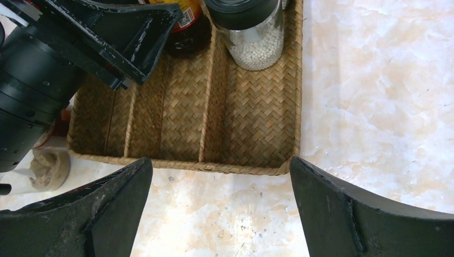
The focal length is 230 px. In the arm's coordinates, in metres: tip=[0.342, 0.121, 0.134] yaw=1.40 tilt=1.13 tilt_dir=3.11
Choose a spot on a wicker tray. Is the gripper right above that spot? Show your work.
Wicker tray: at (209, 119)
Where the gripper would land: (240, 168)
Error right in the image ≈ -0.034 m
Error up in the image ≈ 0.049 m
Image right, in the arm's axes = (cos(yaw), sin(yaw)) = (cos(1.40), sin(1.40)) = (0.170, 0.985)
Image up, in the arm's axes = (-sin(yaw), cos(yaw)) = (-0.985, 0.170)
Move = error right * image right + error up * image up = -0.034 * (0.170, 0.985) + 0.049 * (-0.985, 0.170) = (-0.054, -0.025) m
New position = tip + move = (0.342, 0.121) + (-0.054, -0.025) = (0.288, 0.096) m
Length of the move = sqrt((-0.054)^2 + (-0.025)^2) = 0.060 m
Lined up (within 0.02 m)? 0.060 >= 0.02, so no
